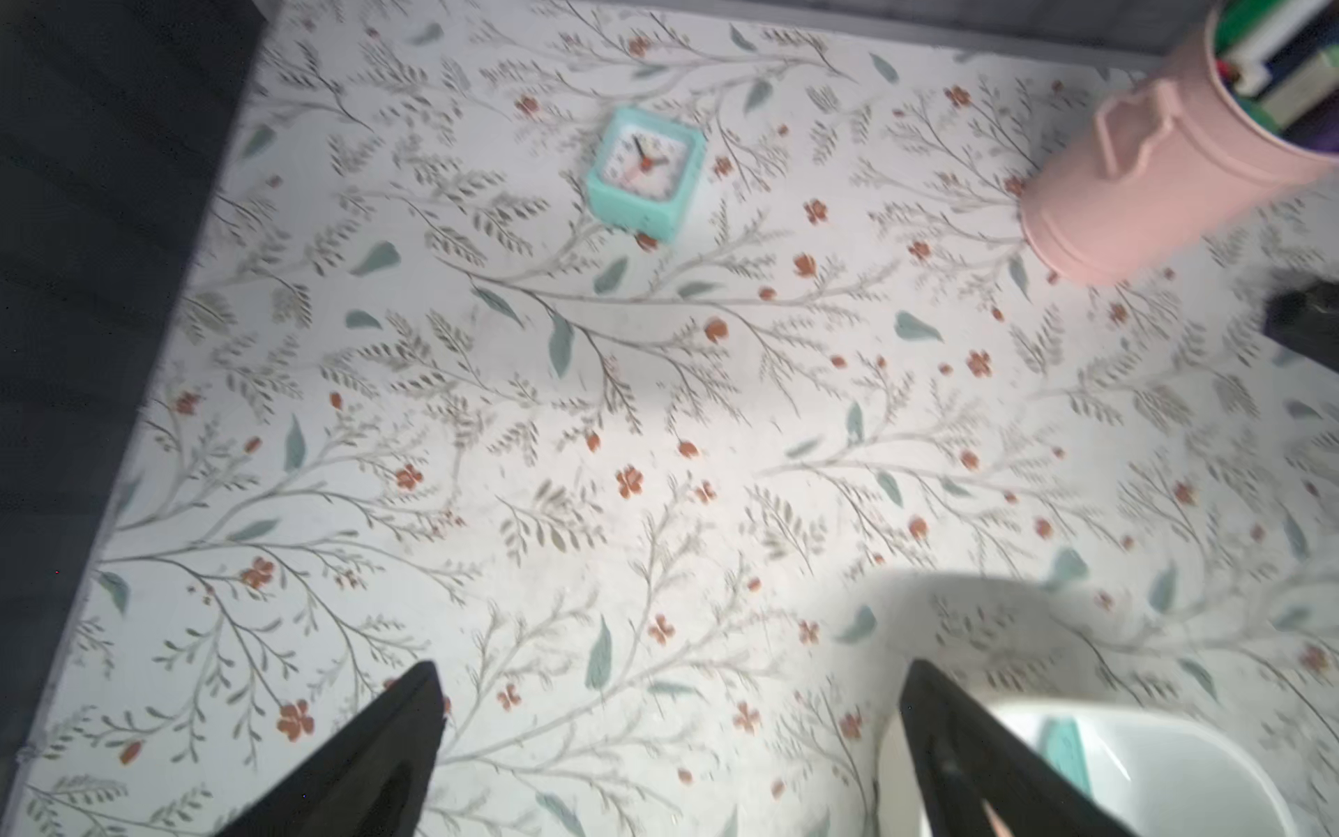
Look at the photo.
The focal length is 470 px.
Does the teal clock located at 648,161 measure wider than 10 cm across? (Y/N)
N

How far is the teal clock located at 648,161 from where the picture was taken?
29.3 cm

